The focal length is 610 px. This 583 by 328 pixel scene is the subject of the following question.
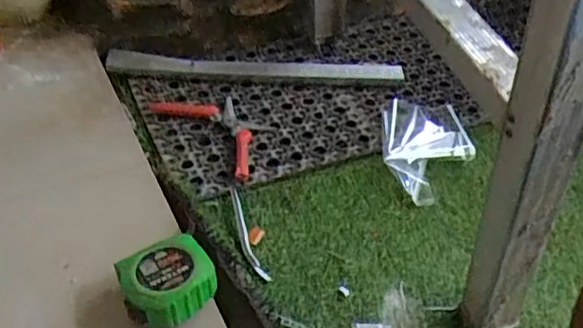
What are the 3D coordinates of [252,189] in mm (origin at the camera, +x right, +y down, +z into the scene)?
(-50, 33, 789)

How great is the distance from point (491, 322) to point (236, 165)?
0.37 meters

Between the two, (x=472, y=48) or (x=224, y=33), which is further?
(x=224, y=33)

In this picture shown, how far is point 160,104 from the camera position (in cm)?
90.2

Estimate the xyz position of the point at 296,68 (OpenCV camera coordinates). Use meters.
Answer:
(0.009, -0.157, 0.994)

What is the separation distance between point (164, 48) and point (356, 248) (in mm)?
492

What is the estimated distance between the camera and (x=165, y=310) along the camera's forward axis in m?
0.52

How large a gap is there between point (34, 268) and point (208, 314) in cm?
18.3

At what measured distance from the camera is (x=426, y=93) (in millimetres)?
1002

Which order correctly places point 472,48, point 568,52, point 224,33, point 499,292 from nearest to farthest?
point 568,52, point 472,48, point 499,292, point 224,33

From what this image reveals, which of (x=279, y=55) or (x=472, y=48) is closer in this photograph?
(x=472, y=48)

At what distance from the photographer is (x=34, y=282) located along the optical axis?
22.94 inches

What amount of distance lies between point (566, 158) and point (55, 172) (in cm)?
52.7

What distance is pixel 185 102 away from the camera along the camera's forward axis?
91.3 cm

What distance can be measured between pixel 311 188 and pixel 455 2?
310 millimetres

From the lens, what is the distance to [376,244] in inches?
30.19

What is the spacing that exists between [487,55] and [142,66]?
0.57 metres

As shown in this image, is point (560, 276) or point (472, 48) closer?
point (472, 48)

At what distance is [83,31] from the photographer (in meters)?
0.90

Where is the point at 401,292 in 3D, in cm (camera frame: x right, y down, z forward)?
(13.0, 15.3, 71.9)

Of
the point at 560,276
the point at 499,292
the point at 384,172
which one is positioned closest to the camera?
the point at 499,292

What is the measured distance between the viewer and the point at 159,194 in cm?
66.3

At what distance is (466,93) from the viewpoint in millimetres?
1016
